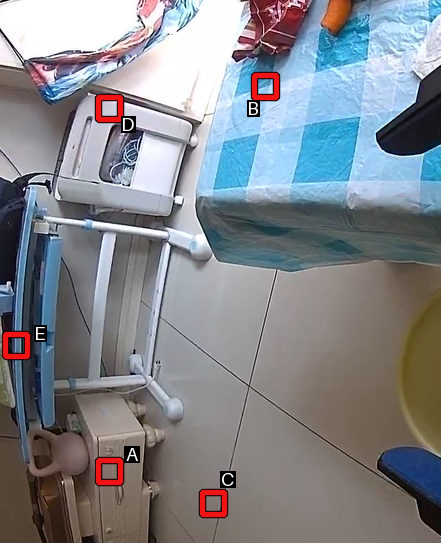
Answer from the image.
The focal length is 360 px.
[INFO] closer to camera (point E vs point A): point E
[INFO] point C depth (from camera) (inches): 41
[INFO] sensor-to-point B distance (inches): 13
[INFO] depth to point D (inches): 42
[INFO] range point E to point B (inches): 33
